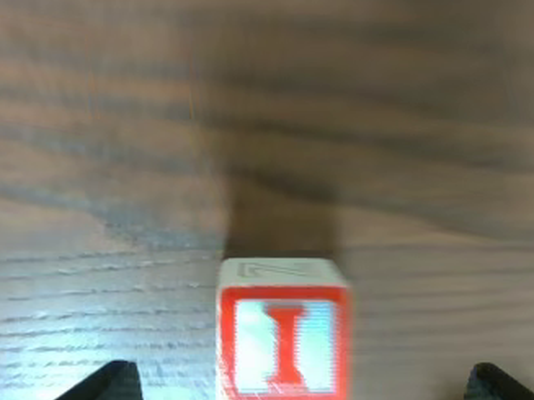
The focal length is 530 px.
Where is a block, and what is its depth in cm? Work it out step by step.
Location: (284, 299)
Edge pixels: (218, 336), (348, 336)
Size in pixels = 348 - 218 = 130 px
True size: about 3.0 cm
Distance = focal length * true size / size in pixels = 530 * 3.0 / 130 = 12.2 cm
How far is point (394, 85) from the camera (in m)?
0.150
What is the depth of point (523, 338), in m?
0.161
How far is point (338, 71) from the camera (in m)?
0.148
